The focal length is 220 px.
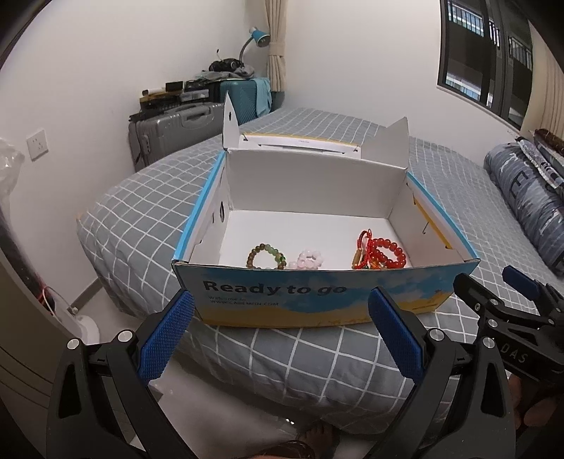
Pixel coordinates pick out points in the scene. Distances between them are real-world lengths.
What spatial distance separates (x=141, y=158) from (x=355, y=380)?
0.980 m

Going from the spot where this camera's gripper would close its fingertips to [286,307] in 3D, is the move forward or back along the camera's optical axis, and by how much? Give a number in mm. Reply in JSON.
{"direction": "forward", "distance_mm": 70}

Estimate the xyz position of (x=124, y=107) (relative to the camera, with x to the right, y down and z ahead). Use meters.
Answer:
(-0.667, -0.531, 0.636)

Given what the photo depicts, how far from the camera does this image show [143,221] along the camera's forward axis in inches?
13.93

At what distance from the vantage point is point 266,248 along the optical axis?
325mm

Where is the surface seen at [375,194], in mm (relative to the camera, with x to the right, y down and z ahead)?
(182, -71, 382)

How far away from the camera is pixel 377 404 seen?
17.6 cm

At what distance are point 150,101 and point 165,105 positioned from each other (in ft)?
0.246

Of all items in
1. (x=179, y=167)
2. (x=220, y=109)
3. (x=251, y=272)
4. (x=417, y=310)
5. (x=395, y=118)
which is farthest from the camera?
(x=395, y=118)

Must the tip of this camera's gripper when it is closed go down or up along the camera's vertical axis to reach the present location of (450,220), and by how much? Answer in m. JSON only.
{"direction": "up", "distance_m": 0.051}

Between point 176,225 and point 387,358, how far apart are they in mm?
382

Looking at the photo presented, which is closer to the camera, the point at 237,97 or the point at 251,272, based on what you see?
the point at 251,272

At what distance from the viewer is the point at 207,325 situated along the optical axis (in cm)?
24.6

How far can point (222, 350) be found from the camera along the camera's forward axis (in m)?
0.237

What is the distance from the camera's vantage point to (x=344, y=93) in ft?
3.588

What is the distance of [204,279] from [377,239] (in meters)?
0.293

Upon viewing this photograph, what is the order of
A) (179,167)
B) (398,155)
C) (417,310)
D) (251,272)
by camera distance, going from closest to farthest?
(251,272), (417,310), (398,155), (179,167)

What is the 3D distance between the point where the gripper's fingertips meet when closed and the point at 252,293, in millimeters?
60

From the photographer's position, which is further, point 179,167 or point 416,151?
point 416,151

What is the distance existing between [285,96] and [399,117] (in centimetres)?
75.1

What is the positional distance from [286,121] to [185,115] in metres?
0.538

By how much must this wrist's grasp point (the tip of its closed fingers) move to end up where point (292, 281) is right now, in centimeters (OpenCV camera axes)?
(1.0, 0.5, 4.0)

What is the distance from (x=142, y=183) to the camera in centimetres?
44.9

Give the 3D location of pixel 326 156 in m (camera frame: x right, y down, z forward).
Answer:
(0.076, -0.122, 0.336)

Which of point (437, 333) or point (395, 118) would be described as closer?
point (437, 333)

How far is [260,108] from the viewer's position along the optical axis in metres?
1.129

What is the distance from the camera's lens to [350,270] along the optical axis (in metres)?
0.165
